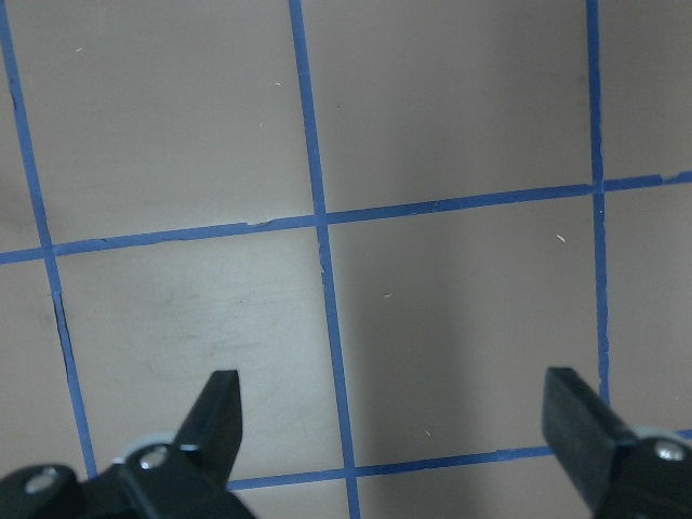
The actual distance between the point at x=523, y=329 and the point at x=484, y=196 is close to 12.5 cm.
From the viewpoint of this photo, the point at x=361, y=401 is 46.1 cm away.
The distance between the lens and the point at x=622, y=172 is 43.2 cm.
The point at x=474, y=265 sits 44.3 cm from the camera.
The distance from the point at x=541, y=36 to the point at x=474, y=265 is 19.7 cm.
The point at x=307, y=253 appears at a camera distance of 44.0 cm.
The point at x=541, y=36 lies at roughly 41.5 cm from the camera.
